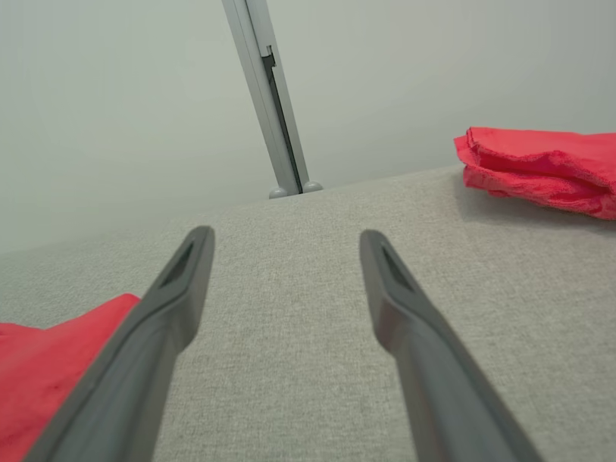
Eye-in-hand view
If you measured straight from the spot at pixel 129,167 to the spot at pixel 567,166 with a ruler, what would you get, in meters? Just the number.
0.736
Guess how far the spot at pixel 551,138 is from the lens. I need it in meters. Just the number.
0.288
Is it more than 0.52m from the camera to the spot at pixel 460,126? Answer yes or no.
Yes
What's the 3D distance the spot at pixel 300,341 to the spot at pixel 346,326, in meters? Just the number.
0.031
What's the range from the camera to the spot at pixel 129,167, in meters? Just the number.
0.744
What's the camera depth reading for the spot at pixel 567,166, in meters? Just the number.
0.263
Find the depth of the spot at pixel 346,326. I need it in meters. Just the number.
0.242
